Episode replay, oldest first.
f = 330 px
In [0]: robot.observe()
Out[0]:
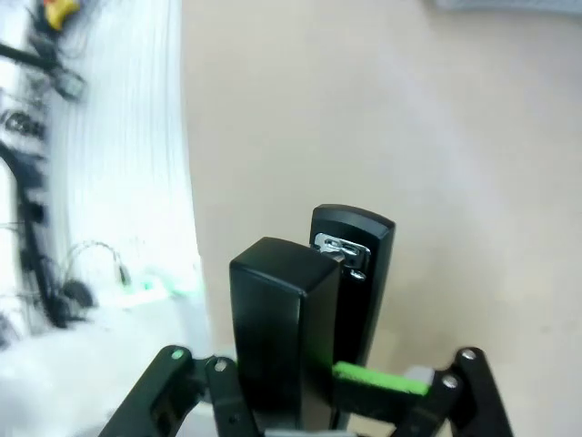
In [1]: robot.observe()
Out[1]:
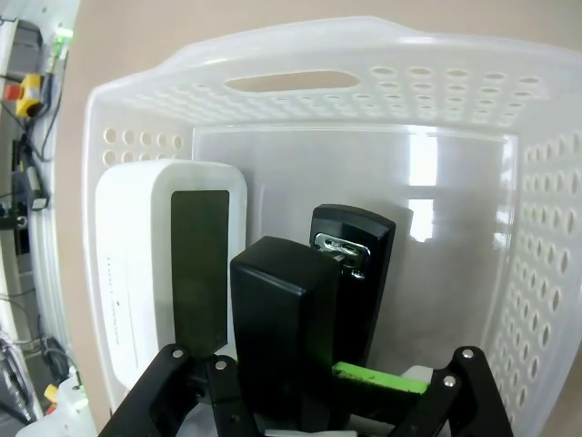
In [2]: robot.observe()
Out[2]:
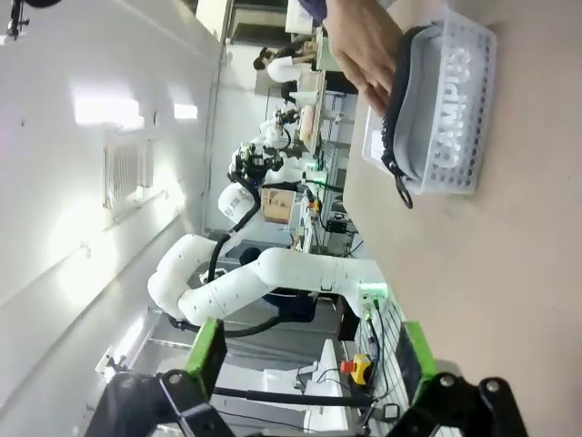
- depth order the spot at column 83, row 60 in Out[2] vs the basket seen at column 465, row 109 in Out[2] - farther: The spot at column 83, row 60 in Out[2]
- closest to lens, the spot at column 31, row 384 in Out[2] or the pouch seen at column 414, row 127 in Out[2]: The pouch seen at column 414, row 127 in Out[2]
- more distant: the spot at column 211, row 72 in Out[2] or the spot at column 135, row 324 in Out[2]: The spot at column 211, row 72 in Out[2]
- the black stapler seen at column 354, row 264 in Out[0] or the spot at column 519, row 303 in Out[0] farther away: The spot at column 519, row 303 in Out[0]
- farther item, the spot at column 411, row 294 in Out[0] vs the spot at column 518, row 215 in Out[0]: The spot at column 411, row 294 in Out[0]
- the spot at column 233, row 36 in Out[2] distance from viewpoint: 4457 millimetres
